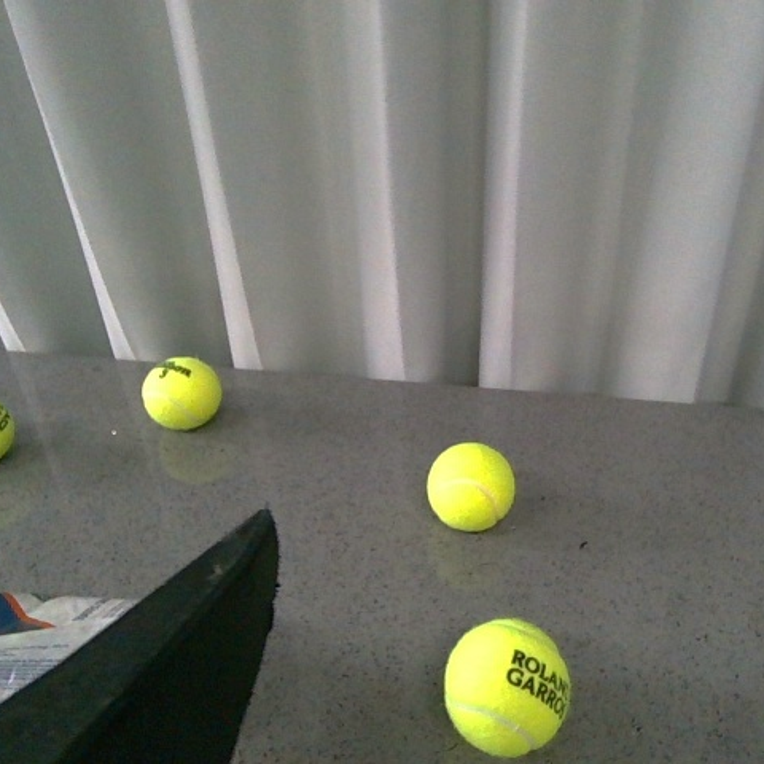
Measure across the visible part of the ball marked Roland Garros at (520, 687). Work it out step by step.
Physical size ≈ 6.4 cm
Edge pixels: (444, 687), (570, 687)
Apparent size = 570 − 444 = 126 px
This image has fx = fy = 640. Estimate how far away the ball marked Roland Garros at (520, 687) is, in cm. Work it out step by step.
Depth = focal length × physical size ÷ apparent size = 640 × 6.4 ÷ 126 = 32.5 cm
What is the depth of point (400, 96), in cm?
54.2
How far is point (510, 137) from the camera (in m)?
0.552
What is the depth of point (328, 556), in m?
0.470
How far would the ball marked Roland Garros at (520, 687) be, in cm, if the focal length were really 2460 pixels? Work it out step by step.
Depth = focal length × physical size ÷ apparent size = 2460 × 6.4 ÷ 126 = 125.0 cm
